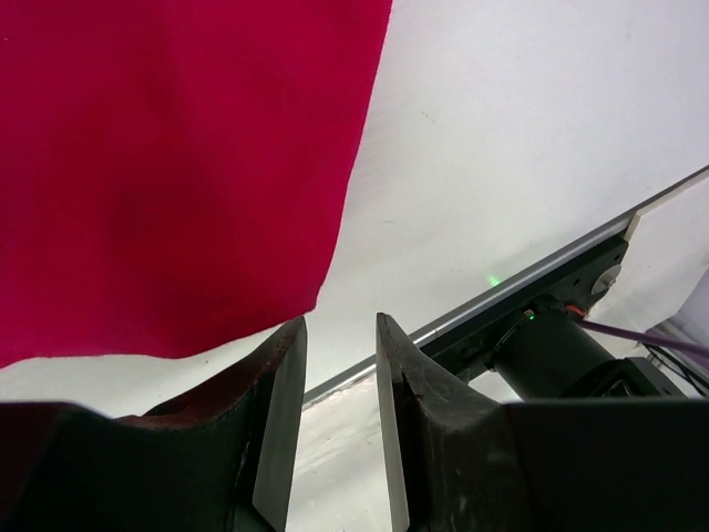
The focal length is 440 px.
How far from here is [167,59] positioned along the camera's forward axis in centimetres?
10.6

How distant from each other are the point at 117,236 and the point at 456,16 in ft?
0.42

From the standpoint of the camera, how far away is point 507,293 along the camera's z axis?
11.82 inches

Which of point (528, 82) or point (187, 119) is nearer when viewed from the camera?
point (187, 119)

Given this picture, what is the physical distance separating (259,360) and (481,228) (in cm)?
15.7

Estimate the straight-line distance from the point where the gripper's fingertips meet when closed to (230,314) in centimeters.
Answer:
4.8

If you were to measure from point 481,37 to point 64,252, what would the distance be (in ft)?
0.49

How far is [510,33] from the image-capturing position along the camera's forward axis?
0.16 metres

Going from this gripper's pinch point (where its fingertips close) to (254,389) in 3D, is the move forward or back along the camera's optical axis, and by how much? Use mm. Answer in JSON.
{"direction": "back", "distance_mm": 64}

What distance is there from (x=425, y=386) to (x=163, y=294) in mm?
102

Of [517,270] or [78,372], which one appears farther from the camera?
[517,270]

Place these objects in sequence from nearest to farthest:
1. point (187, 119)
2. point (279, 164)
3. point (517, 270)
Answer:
point (187, 119), point (279, 164), point (517, 270)

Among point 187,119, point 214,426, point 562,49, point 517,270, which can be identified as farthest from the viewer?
point 517,270

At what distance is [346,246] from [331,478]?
218 mm

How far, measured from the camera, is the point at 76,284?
0.13 meters

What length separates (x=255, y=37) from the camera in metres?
0.11

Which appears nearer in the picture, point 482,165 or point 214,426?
point 214,426

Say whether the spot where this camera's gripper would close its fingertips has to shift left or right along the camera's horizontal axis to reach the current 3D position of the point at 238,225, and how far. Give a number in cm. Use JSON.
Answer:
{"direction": "left", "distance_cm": 3.4}

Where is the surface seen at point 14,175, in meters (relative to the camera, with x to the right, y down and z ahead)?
(-0.084, -0.023, 0.106)

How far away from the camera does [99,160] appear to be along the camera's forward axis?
0.11 metres

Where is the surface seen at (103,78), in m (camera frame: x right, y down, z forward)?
(-0.060, -0.045, 0.103)

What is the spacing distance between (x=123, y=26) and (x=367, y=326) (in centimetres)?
16.8

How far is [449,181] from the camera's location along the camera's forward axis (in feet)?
0.62

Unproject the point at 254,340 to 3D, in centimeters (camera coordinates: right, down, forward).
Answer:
(-4.5, 3.1, 19.1)

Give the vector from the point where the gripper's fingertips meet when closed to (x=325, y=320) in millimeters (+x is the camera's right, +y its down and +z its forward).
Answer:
(-10, 5, 59)

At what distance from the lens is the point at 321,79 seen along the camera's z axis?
13.0 cm

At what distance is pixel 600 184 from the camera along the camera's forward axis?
0.26 meters
